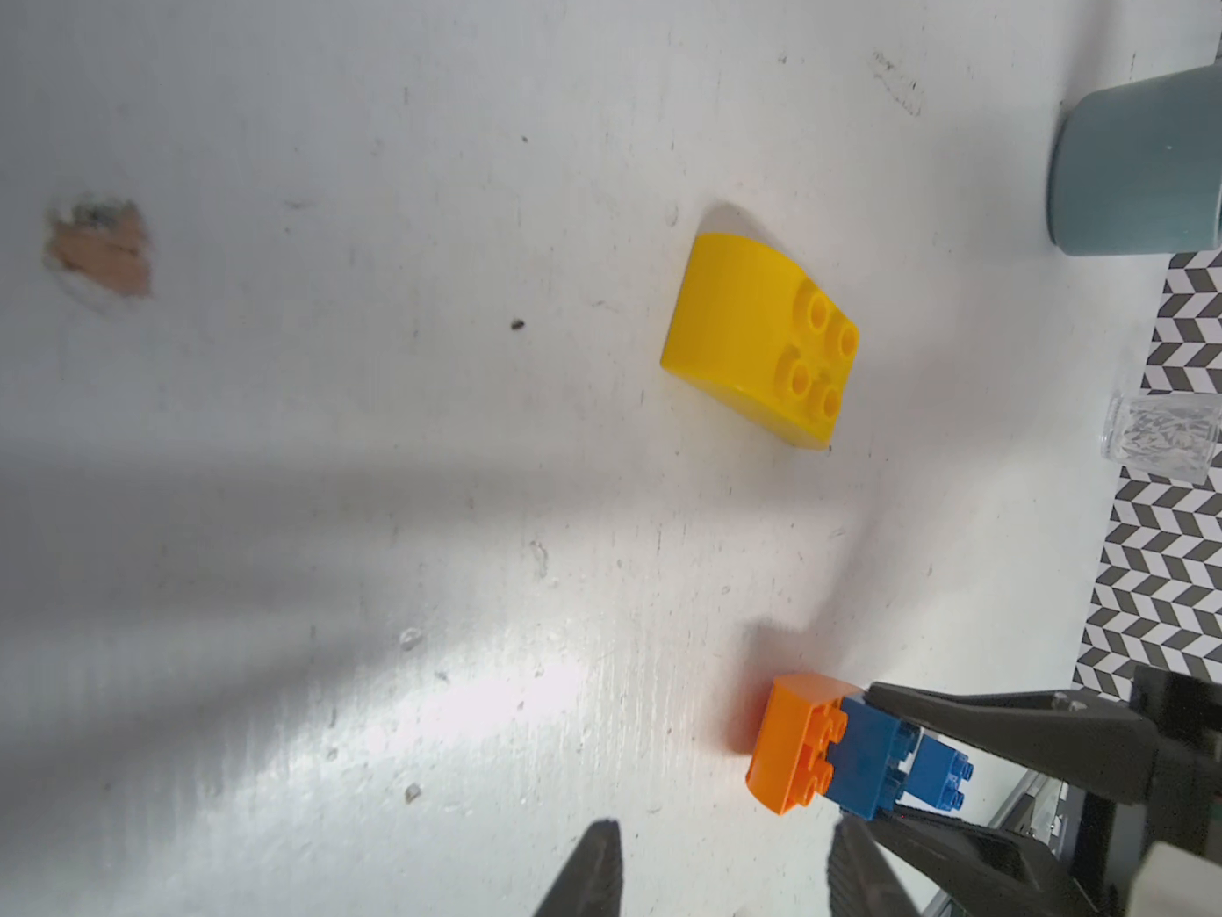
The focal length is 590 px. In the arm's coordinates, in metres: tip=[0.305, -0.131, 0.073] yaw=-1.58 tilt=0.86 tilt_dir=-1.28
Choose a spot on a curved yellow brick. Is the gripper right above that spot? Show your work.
Curved yellow brick: pixel (752, 336)
Where the gripper would land: (508, 695)
Error right in the image ≈ 0.059 m
Error up in the image ≈ 0.073 m
Image right, in the arm's axes = (cos(yaw), sin(yaw)) = (cos(-1.58), sin(-1.58)) = (-0.009, -1.000)
Image up, in the arm's axes = (-sin(yaw), cos(yaw)) = (1.000, -0.009)
Move = error right × image right + error up × image up = 0.059 × (-0.009, -1.000) + 0.073 × (1.000, -0.009) = (0.072, -0.060) m
New position = tip + move = (0.305, -0.131) + (0.072, -0.060) = (0.377, -0.191) m
Distance to move = √(0.072² + (-0.060)²) = 0.094 m
Lined up (within 0.02 m)? 0.094 ≥ 0.02, so no
